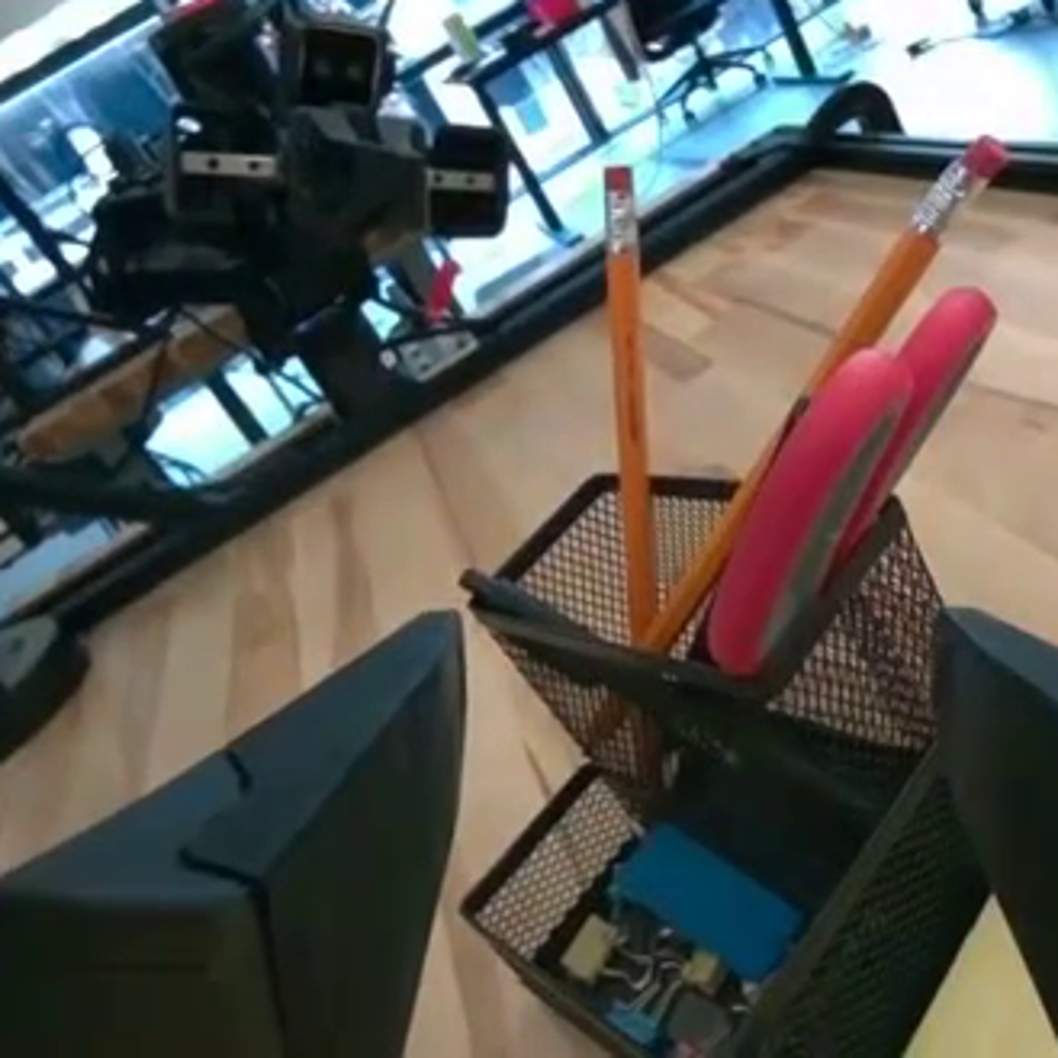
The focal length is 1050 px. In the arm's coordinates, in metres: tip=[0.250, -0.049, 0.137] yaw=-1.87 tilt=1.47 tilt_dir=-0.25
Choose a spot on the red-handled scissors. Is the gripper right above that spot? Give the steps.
Red-handled scissors: at (853, 464)
Spot straight below the gripper: below the picture
Gap right in the picture ≈ 0.020 m
Gap up in the picture ≈ 0.072 m
Picture right, in the arm's axes = (cos(yaw), sin(yaw)) = (cos(-1.87), sin(-1.87)) = (-0.295, -0.956)
Picture up, in the arm's axes = (-sin(yaw), cos(yaw)) = (0.956, -0.295)
Move = gap right × picture right + gap up × picture up = 0.020 × (-0.295, -0.956) + 0.072 × (0.956, -0.295) = (0.063, -0.040) m
Goal = tip + move = (0.250, -0.049) + (0.063, -0.040) = (0.313, -0.089) m
Length of the move = √(0.063² + (-0.040)²) = 0.075 m
Lined up (within 0.02 m)? 0.075 ≥ 0.02, so no
